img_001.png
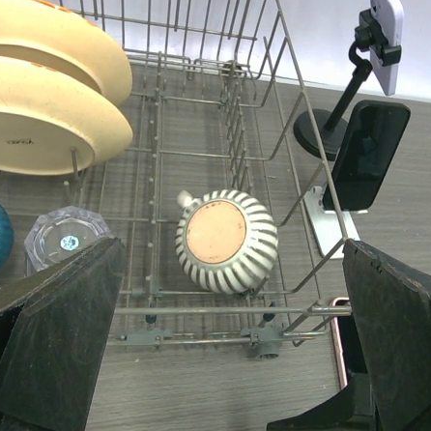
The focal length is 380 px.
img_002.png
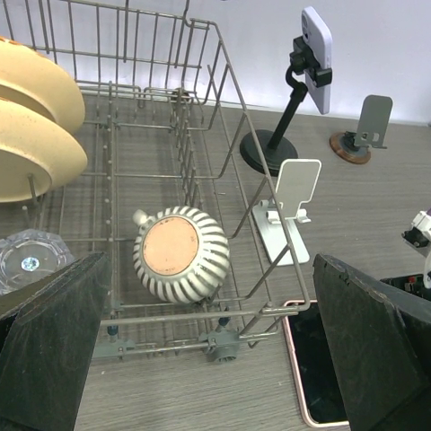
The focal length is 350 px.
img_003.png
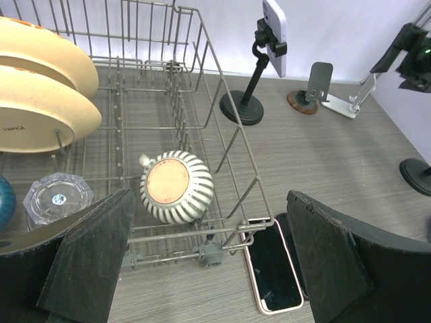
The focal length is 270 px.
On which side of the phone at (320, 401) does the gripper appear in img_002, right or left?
Left.
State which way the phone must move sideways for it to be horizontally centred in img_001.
Left.
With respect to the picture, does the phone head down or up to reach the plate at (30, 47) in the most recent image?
Up.
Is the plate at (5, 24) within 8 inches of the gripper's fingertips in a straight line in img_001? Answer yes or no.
No.
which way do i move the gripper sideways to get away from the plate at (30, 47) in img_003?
Right.
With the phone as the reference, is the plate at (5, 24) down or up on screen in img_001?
Up.
